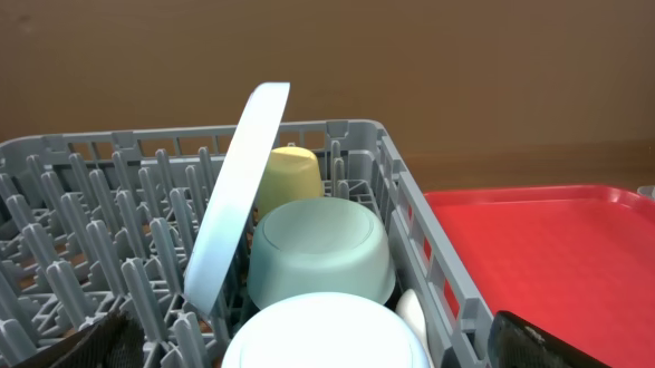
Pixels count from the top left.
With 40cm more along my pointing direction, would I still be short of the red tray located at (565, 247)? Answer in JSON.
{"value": false}
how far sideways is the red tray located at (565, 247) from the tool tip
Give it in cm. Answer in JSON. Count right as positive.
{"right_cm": 26.6}
